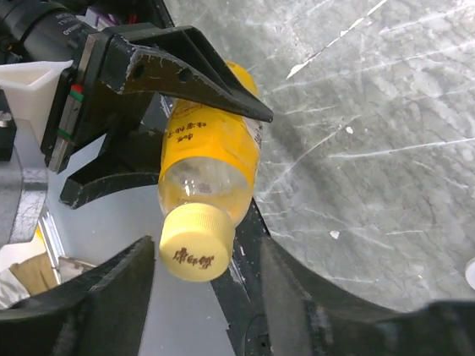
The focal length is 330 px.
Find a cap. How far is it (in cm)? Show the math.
Location: (199, 232)
Endpoints: (190, 281), (203, 204)
Span in the image = sqrt((203 - 190)^2 + (281 - 204)^2) = 78 px
Actual span ≈ 3.2 cm
Distance = focal length * actual span / span in the image = 330 * 3.2 / 78 = 13.5 cm
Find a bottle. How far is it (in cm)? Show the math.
Location: (211, 145)
Endpoints: (159, 185), (250, 201)
Span in the image = sqrt((250 - 159)^2 + (201 - 185)^2) = 92 px
Actual span ≈ 4.6 cm
Distance = focal length * actual span / span in the image = 330 * 4.6 / 92 = 16.5 cm
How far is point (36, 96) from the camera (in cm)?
14.0
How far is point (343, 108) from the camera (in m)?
0.325
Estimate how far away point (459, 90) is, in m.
0.267
